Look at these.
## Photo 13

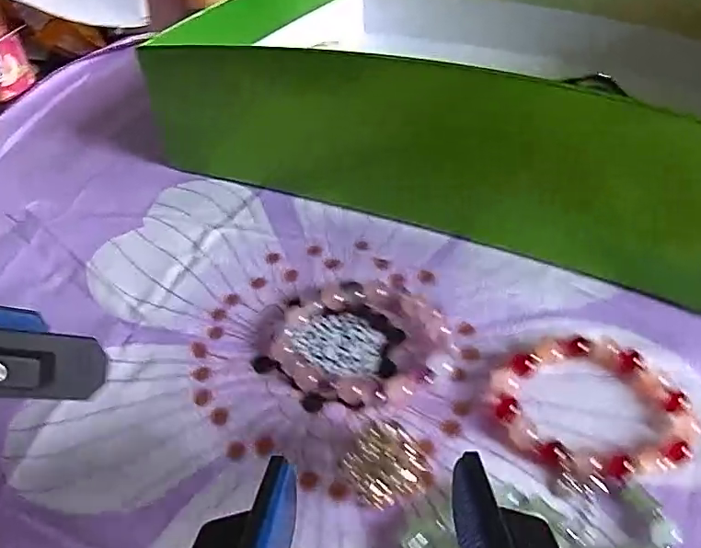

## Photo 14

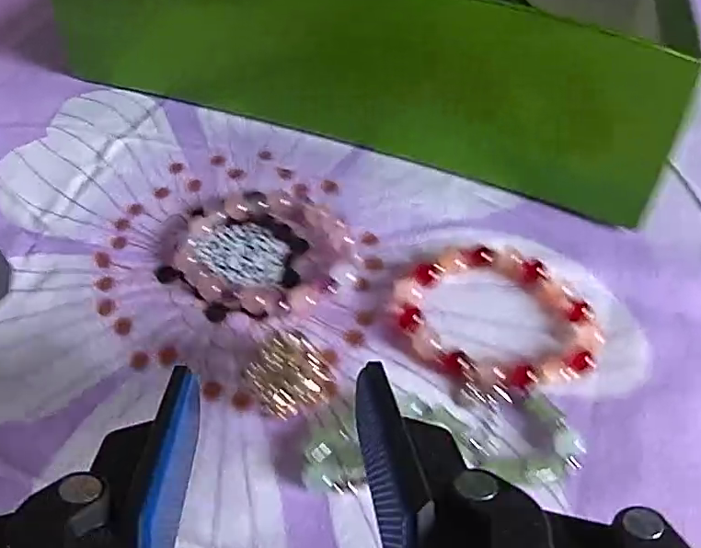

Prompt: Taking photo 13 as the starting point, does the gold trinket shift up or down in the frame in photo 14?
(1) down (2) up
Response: (2)

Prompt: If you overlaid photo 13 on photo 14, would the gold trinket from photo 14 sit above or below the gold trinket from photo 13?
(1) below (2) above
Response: (2)

